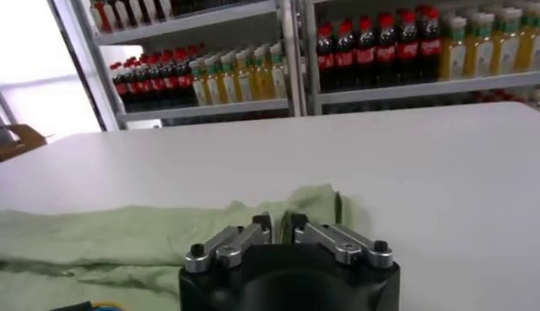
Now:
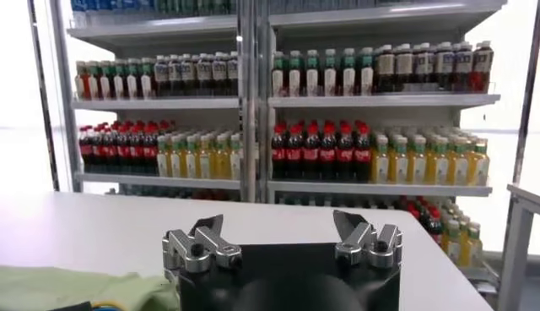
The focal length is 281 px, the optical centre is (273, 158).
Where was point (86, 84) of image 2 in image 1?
[102, 14]
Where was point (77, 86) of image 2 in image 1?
[94, 19]
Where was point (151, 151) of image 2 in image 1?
[186, 80]
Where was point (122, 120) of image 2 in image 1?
[149, 52]
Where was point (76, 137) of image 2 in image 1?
[108, 77]
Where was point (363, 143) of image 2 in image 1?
[432, 31]
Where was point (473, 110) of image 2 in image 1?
out of view
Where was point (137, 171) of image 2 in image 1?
[176, 104]
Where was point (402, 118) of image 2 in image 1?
out of view
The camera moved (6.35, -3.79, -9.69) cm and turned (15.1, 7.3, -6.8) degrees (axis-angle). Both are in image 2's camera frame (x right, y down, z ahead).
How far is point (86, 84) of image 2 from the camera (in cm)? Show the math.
Match in image 1: (102, 14)
Lens distortion: small
With the camera's turn undone = (102, 14) rotated by (-15.1, -7.3, 6.8) degrees = (85, 70)
Parallax in y = 70 - 84 = -14 px
Pixels from centre = 70 - 158 = -88 px
Depth = (focal length * move down - pixels from centre * move ahead) / parallax = (281 * (-3.79) - (-88) * (-9.69)) / (-14) = (-1064.99 - 852.72) / (-14) = -1917.71 / (-14) = 137.0 cm
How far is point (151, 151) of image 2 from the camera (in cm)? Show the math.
Match in image 1: (186, 80)
Lens distortion: small
With the camera's turn undone = (186, 80) rotated by (-15.1, -7.3, 6.8) degrees = (155, 142)
Parallax in y = 142 - 151 = -9 px, too small to triangulate
Estimated depth: about 132.0 cm
